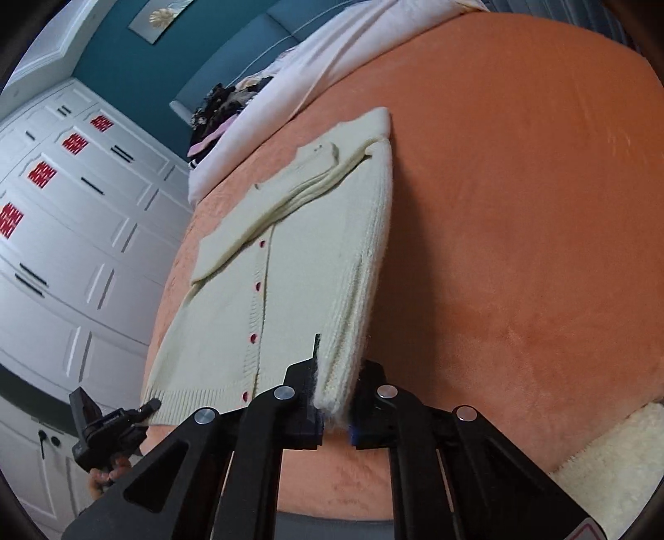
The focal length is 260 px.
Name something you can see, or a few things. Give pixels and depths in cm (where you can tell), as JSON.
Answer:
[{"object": "cream fleece throw", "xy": [613, 465]}, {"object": "cardigan", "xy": [307, 266], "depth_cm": 30.6}]

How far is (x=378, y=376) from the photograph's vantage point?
0.094 m

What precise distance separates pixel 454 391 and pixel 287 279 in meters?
0.231

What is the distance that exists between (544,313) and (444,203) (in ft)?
0.484

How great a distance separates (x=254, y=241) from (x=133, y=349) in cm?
110.3

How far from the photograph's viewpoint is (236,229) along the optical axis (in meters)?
0.474

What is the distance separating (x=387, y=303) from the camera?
227 mm

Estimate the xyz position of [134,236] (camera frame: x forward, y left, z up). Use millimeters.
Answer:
(1222, 1237, 265)

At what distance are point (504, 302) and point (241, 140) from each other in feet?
3.322

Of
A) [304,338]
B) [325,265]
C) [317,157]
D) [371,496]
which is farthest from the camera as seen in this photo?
[317,157]

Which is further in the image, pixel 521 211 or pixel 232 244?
pixel 232 244

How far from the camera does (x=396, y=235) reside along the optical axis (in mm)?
257

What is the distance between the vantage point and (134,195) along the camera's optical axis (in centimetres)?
129.2

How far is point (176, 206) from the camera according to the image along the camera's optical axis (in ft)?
5.314

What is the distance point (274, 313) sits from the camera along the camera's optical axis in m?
0.302

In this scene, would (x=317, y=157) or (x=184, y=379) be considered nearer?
(x=184, y=379)

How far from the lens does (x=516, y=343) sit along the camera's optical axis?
0.470 feet

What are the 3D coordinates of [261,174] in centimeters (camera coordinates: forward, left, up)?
(65.7, 20.5, 29.4)
